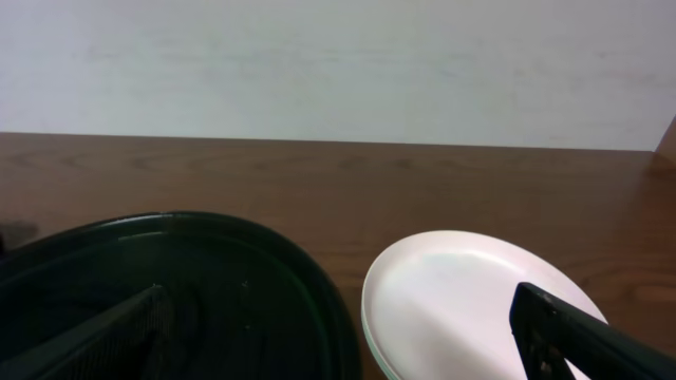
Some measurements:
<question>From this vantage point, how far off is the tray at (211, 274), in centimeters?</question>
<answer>Looks like 33cm.</answer>
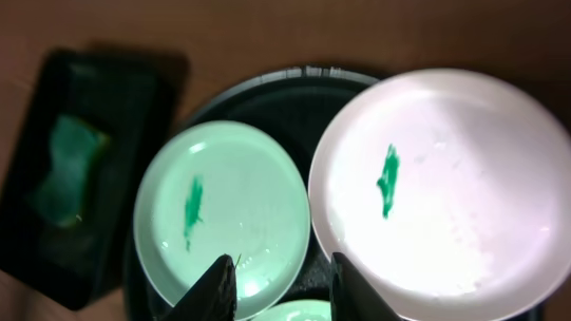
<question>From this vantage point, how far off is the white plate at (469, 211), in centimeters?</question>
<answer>Looks like 26cm.</answer>
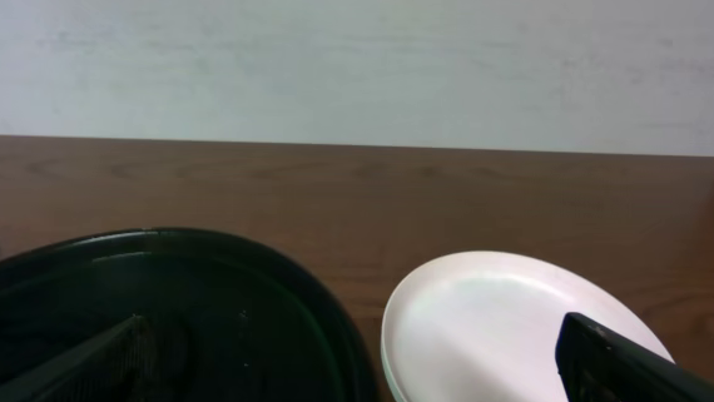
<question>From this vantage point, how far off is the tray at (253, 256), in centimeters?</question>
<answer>Looks like 37cm.</answer>
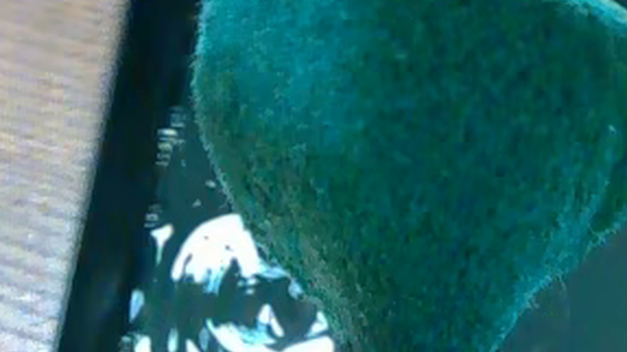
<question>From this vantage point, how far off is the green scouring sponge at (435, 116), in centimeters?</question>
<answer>Looks like 8cm.</answer>
